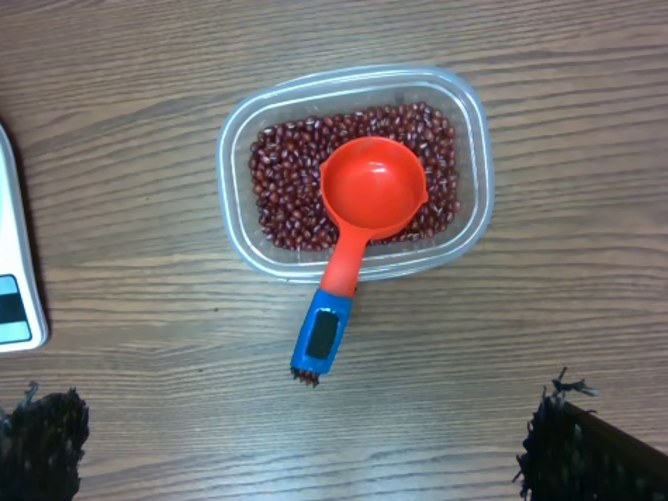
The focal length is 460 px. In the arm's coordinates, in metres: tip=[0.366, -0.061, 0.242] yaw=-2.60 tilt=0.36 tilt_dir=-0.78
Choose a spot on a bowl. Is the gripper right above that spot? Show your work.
Bowl: pixel (346, 90)
Where the gripper would land: (340, 289)
Offset right in the picture ~ 0.002 m
Offset up in the picture ~ 0.116 m
Picture right, in the arm's axes = (cos(yaw), sin(yaw)) = (cos(-2.60), sin(-2.60)) = (-0.857, -0.516)
Picture up, in the arm's axes = (-sin(yaw), cos(yaw)) = (0.516, -0.857)
Move = offset right * picture right + offset up * picture up = 0.002 * (-0.857, -0.516) + 0.116 * (0.516, -0.857) = (0.058, -0.100) m
Target = tip + move = (0.366, -0.061) + (0.058, -0.100) = (0.424, -0.161) m
Length of the move = sqrt(0.058**2 + (-0.100)**2) = 0.116 m
Lined up (within 0.02 m)? 0.116 >= 0.02, so no
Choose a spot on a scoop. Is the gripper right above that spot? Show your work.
Scoop: pixel (374, 176)
Where the gripper would land: (340, 289)
Offset right in the picture ~ 0.019 m
Offset up in the picture ~ 0.067 m
Picture right, in the arm's axes = (cos(yaw), sin(yaw)) = (cos(-2.60), sin(-2.60)) = (-0.857, -0.516)
Picture up, in the arm's axes = (-sin(yaw), cos(yaw)) = (0.516, -0.857)
Move = offset right * picture right + offset up * picture up = 0.019 * (-0.857, -0.516) + 0.067 * (0.516, -0.857) = (0.018, -0.067) m
Target = tip + move = (0.366, -0.061) + (0.018, -0.067) = (0.384, -0.128) m
Length of the move = sqrt(0.018**2 + (-0.067)**2) = 0.069 m
Lined up (within 0.02 m)? 0.069 >= 0.02, so no
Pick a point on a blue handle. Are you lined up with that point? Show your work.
Blue handle: pixel (321, 335)
Where the gripper would land: (340, 289)
Offset right in the picture ~ -0.010 m
Offset up in the picture ~ -0.024 m
Picture right, in the arm's axes = (cos(yaw), sin(yaw)) = (cos(-2.60), sin(-2.60)) = (-0.857, -0.516)
Picture up, in the arm's axes = (-sin(yaw), cos(yaw)) = (0.516, -0.857)
Move = offset right * picture right + offset up * picture up = -0.010 * (-0.857, -0.516) + (-0.024) * (0.516, -0.857) = (-0.004, 0.026) m
Target = tip + move = (0.366, -0.061) + (-0.004, 0.026) = (0.362, -0.035) m
Length of the move = sqrt((-0.004)**2 + 0.026**2) = 0.026 m
Lined up (within 0.02 m)? 0.026 >= 0.02, so no
